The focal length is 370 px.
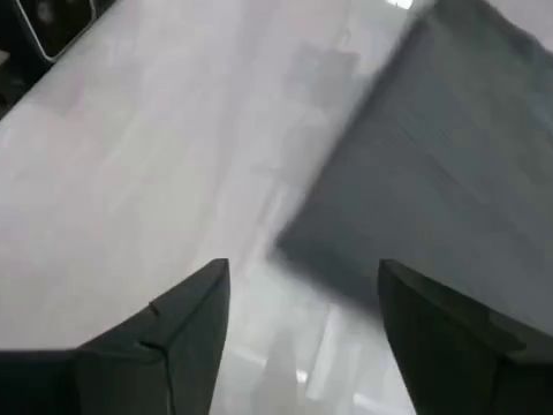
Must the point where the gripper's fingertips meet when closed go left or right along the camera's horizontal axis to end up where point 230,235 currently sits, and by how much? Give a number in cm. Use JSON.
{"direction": "left", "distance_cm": 2.9}

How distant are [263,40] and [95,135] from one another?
0.381 feet

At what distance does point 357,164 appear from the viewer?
0.200 m

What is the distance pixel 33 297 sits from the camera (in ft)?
0.446

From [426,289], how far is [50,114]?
6.90 inches

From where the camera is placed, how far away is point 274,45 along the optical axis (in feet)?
0.746

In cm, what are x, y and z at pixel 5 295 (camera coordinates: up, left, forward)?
(-3.2, 10.0, 13.4)

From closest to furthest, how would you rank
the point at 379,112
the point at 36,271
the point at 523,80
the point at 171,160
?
the point at 36,271 → the point at 171,160 → the point at 379,112 → the point at 523,80

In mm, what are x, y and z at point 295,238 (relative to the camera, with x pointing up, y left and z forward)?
(-14, -9, 172)

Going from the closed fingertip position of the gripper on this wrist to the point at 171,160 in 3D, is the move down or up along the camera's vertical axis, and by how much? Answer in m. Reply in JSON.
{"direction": "up", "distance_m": 0.041}

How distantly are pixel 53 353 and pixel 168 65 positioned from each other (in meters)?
0.193

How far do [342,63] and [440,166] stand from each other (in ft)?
0.285

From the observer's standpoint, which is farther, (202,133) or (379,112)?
(379,112)

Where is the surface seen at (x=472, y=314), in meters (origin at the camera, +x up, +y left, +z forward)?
(-0.021, -0.038, 0.073)

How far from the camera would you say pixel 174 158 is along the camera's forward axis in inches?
6.93

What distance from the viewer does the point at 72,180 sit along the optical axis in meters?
0.159

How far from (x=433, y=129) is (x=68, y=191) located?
0.653 feet

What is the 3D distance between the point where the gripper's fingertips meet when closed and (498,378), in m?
0.058

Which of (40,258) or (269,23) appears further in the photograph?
(269,23)

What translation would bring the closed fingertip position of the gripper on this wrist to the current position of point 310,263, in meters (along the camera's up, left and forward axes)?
(-0.006, -0.007, 0.059)

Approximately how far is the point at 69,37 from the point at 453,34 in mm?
253

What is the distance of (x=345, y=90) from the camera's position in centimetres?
22.4

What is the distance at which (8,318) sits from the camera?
131mm

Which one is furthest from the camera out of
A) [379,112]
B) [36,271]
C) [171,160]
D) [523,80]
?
[523,80]

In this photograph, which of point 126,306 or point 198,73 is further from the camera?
point 198,73

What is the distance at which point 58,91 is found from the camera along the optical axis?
0.582 feet

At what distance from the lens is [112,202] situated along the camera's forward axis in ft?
0.523
